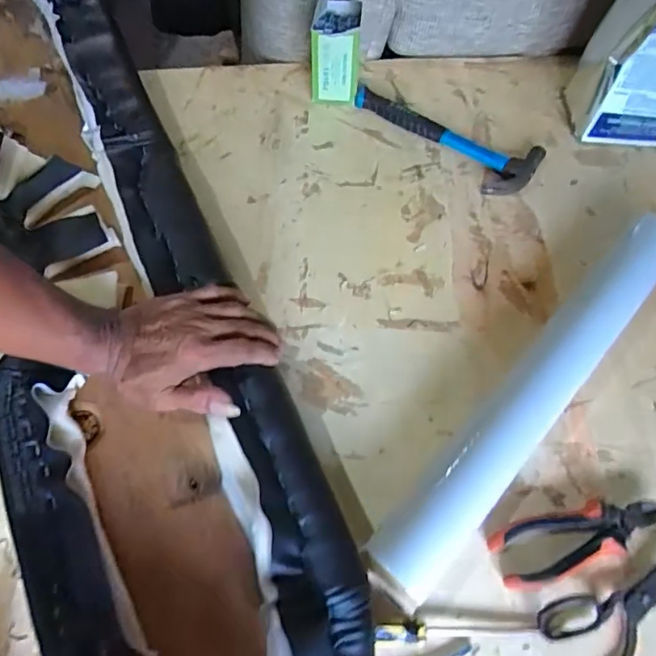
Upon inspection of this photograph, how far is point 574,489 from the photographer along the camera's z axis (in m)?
0.527

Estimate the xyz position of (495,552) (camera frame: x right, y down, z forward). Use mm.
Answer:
(159, 214, 490)

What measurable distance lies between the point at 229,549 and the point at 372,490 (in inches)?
6.55

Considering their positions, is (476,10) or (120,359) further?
(476,10)

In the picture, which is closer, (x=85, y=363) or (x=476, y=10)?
(x=85, y=363)

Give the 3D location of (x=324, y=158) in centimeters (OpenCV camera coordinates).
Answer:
(-0.5, -23.0, 68.1)

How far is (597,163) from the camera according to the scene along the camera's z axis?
698 millimetres

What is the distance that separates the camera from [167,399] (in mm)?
419

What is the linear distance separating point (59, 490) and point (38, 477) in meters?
0.023

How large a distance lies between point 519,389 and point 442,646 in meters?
0.249

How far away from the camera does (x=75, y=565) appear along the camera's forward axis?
39.5 cm

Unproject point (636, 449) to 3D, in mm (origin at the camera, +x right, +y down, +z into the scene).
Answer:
(322, 127, 542)

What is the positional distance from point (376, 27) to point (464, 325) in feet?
1.470

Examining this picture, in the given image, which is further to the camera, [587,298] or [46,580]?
[587,298]

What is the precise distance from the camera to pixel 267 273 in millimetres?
611

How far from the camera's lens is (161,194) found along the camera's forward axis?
1.770ft

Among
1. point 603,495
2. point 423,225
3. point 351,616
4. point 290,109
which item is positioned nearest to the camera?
point 351,616

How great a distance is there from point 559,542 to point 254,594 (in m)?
0.300

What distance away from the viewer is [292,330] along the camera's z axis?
22.83 inches

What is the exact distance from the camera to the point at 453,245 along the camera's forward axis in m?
0.637

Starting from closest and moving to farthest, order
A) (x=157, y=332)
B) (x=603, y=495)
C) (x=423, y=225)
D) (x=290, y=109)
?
(x=157, y=332) < (x=603, y=495) < (x=423, y=225) < (x=290, y=109)

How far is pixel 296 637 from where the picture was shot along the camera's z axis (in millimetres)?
363

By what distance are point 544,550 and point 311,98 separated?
0.636 metres
